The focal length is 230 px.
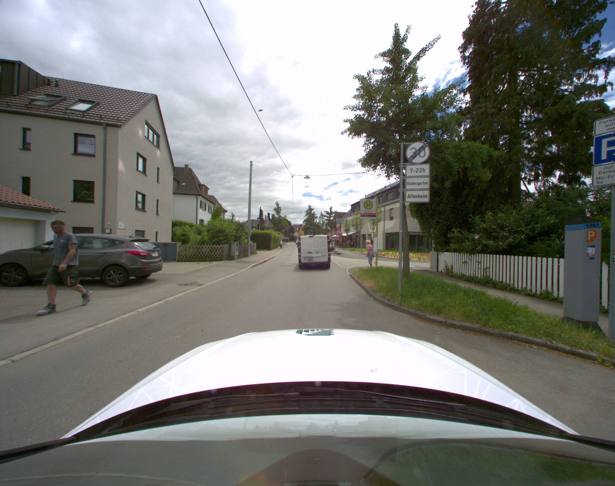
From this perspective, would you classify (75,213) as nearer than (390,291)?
No

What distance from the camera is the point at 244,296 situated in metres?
6.59

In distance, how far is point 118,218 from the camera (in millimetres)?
14370

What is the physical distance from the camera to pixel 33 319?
4443 mm

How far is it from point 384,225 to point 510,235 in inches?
1129

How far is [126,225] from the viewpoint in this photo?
50.2 ft

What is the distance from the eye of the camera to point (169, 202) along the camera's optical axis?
74.2ft

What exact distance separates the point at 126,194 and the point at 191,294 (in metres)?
12.7

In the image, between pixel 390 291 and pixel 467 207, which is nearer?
pixel 390 291

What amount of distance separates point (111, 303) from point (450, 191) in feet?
44.9

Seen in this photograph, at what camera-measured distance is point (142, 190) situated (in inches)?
682

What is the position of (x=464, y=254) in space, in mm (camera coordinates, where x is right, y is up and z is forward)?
(6312, -519, 9533)

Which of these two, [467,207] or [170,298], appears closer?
[170,298]

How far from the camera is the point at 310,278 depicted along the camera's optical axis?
9.64 meters

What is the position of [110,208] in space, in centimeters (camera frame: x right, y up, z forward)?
(-1233, 203, 1411)

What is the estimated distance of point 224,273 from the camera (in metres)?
11.5

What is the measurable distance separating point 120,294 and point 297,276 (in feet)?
19.9

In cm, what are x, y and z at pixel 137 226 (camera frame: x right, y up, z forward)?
(-1268, 112, 1669)

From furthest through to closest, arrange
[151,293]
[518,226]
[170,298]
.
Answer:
[518,226] > [151,293] > [170,298]

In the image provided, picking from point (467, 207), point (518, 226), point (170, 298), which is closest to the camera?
point (170, 298)

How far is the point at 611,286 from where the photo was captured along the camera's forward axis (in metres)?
4.78

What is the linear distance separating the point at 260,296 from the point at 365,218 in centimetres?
611

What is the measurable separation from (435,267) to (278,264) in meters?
10.00
